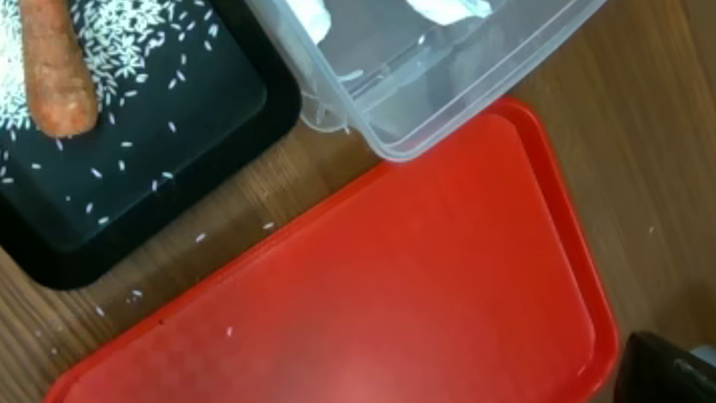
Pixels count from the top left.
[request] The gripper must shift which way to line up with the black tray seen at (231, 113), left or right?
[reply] Measured against the claw, the black tray seen at (231, 113) lies left.
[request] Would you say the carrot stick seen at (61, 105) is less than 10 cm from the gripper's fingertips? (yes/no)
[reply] No.
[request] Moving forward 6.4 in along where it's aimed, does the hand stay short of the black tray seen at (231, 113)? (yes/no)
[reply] Yes.
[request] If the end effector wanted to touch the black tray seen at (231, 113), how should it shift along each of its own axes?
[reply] The fingertips will meet the black tray seen at (231, 113) after a gripper-frame move of 4.8 cm to the left, 9.7 cm down and 30.8 cm forward.
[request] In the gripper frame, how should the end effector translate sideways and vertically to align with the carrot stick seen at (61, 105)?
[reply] Aligning the claw with the carrot stick seen at (61, 105) in the end effector's frame takes 13.0 cm to the left and 6.4 cm down.
